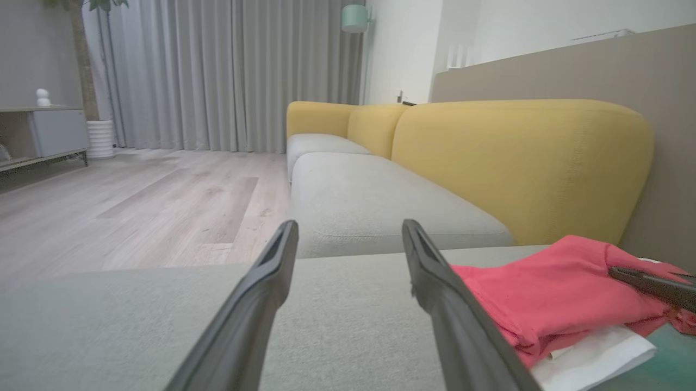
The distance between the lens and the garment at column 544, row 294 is 252 mm.
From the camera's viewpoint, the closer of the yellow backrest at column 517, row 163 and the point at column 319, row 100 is the yellow backrest at column 517, row 163.
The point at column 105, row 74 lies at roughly 2811 mm from the camera.
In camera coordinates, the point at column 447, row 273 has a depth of 74 mm.
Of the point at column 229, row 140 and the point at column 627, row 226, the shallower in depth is the point at column 627, row 226.
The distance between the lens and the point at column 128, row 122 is 3002 mm.
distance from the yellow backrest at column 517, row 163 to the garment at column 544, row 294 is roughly 618 mm
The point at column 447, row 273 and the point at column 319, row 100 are 3653 mm apart.
